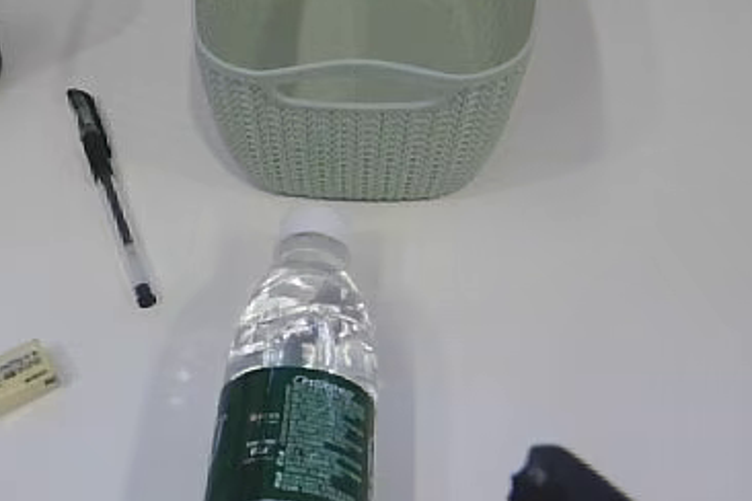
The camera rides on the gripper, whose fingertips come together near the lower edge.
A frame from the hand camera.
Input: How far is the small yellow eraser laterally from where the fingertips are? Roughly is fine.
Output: Measured sideways from the fingers, the position of the small yellow eraser is 9 cm to the left.
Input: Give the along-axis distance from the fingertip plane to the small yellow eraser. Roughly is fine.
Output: Along the gripper's pointing direction, the small yellow eraser lies ahead of the fingertips by 28 cm.
